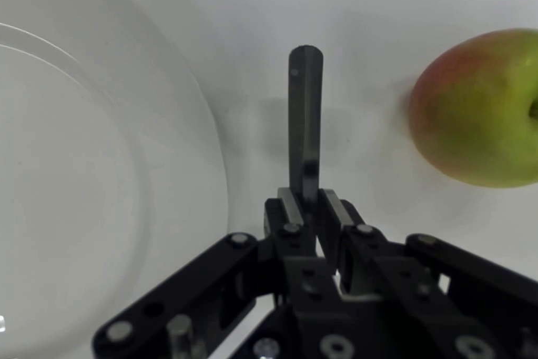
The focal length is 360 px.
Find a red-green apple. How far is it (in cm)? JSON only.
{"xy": [489, 111], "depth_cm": 14.0}
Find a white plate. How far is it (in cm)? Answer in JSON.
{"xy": [186, 153], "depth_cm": 17.8}
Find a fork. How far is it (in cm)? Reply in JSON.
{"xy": [306, 106], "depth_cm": 15.9}
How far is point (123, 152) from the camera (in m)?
0.19
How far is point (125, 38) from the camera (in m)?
0.17
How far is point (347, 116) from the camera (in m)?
0.20
